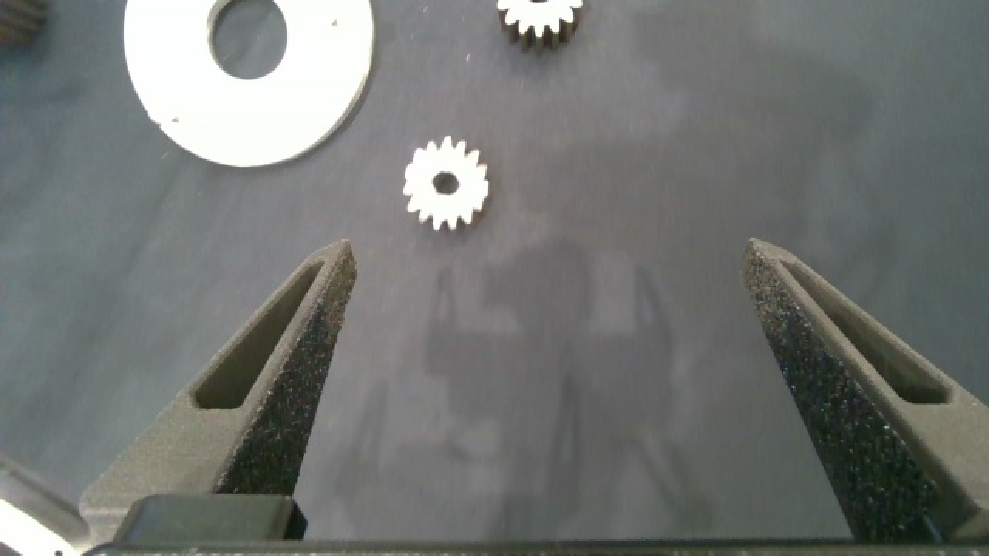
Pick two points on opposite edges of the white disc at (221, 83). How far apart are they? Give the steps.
Physical size ≈ 13.3 cm
Edge pixels: (133, 83), (363, 83)
Size in pixels = 363 - 133 = 230 px
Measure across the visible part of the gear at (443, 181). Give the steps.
Physical size ≈ 4.2 cm
Edge pixels: (410, 164), (482, 203)
Size in pixels = √((482 - 410)² + (203 - 164)²) = 82 px
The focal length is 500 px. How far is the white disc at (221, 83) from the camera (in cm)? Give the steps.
Distance = focal length × physical size / size in pixels = 500 × 13.3 / 230 = 28.9 cm
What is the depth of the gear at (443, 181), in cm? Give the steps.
Distance = focal length × physical size / size in pixels = 500 × 4.2 / 82 = 25.6 cm
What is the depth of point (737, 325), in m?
0.264
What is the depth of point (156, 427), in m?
0.073
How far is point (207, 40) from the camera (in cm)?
27.6
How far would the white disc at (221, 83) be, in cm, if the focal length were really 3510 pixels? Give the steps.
Distance = focal length × physical size / size in pixels = 3510 × 13.3 / 230 = 203.0 cm
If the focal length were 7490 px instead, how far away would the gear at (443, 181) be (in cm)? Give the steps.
Distance = focal length × physical size / size in pixels = 7490 × 4.2 / 82 = 383.6 cm
